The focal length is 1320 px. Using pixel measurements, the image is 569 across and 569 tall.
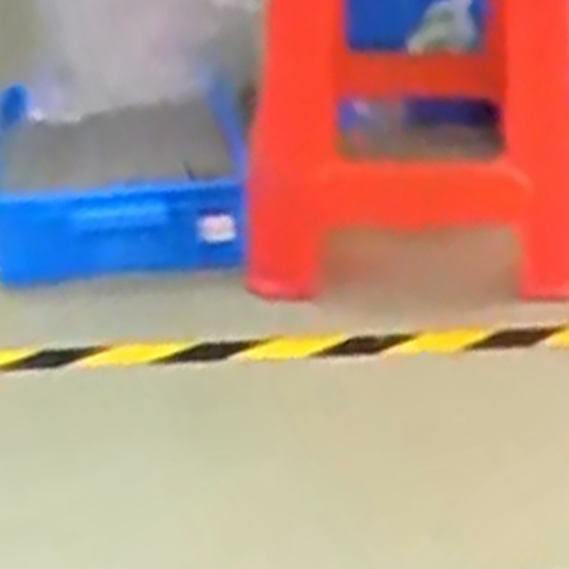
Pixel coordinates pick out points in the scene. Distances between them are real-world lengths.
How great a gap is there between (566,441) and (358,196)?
14.05 inches

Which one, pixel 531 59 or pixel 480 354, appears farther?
pixel 480 354

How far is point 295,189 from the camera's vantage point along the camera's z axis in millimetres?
1335

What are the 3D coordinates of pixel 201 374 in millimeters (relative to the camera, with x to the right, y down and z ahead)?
(-87, 96, 1406)

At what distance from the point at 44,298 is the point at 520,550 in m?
0.689

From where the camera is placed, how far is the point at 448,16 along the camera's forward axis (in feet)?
6.375

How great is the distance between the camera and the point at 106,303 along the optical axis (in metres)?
1.702

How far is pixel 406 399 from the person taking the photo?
1.376 meters

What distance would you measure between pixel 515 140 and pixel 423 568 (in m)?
0.446

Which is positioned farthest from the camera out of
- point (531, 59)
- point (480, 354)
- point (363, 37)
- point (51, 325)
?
point (363, 37)

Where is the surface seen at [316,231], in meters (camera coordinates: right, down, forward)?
(0.034, -0.055, 1.408)

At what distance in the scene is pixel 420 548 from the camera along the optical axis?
4.450 ft

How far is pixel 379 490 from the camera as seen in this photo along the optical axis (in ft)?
4.470

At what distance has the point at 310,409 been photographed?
1386 mm

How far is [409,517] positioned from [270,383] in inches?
8.08

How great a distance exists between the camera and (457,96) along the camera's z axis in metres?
1.887

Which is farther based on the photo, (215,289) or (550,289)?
(215,289)

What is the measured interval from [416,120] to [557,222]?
506 millimetres

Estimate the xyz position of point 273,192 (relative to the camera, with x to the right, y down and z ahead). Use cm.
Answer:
(-1.0, -9.1, 133.7)

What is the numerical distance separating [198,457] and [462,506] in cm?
28.4

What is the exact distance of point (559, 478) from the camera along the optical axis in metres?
1.413

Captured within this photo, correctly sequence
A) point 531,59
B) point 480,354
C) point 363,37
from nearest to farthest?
point 531,59 < point 480,354 < point 363,37

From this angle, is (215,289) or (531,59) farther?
(215,289)
